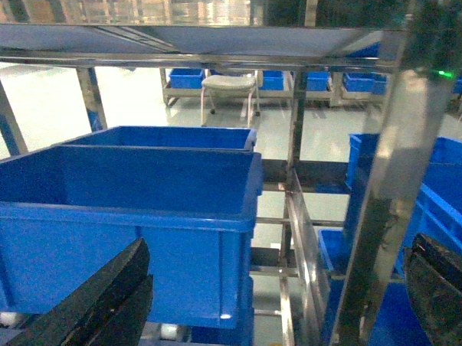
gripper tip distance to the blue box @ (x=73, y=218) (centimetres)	32.9
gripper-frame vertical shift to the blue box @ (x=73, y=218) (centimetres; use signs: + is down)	14.6
